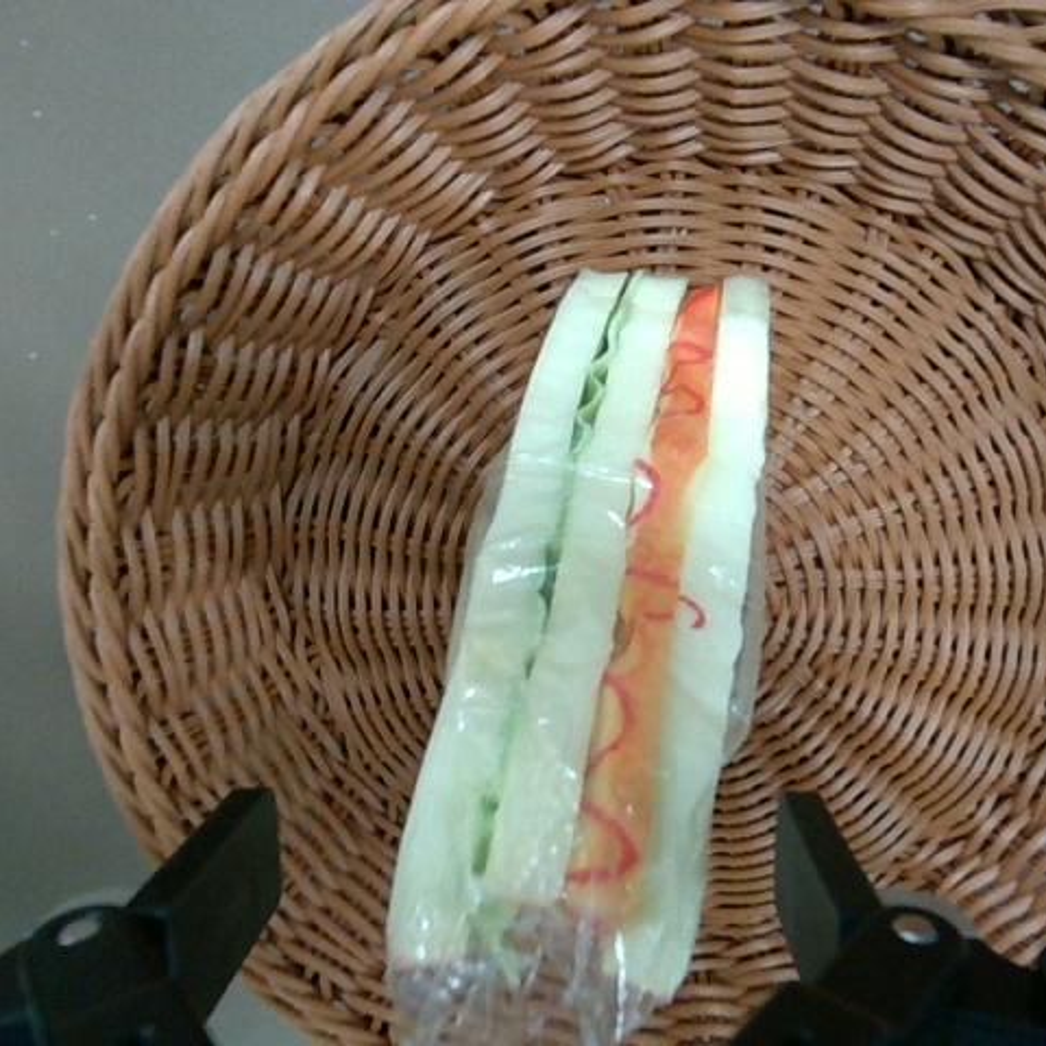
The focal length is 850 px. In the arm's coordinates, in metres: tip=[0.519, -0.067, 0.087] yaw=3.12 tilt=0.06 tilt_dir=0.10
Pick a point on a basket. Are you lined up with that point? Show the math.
Basket: pixel (981, 502)
Spot straight below the gripper: (533, 805)
Gap right in the image ≈ 0.109 m
Gap up in the image ≈ 0.048 m
Image right, in the arm's axes = (cos(yaw), sin(yaw)) = (cos(3.12), sin(3.12)) = (-1.000, 0.022)
Image up, in the arm's axes = (-sin(yaw), cos(yaw)) = (-0.022, -1.000)
Move = gap right · image right + gap up · image up = 0.109 · (-1.000, 0.022) + 0.048 · (-0.022, -1.000) = (-0.110, -0.046) m
Target = tip + move = (0.519, -0.067) + (-0.110, -0.046) = (0.409, -0.113) m
Distance to move = √((-0.110)² + (-0.046)²) = 0.119 m
Lined up (within 0.02 m)? 0.119 ≥ 0.02, so no
